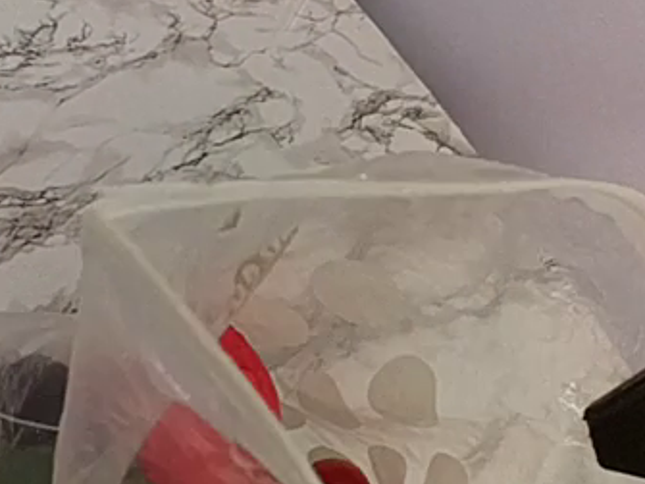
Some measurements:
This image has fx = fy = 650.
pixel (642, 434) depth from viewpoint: 0.144 m
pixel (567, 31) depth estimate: 0.533 m
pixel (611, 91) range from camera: 0.518 m
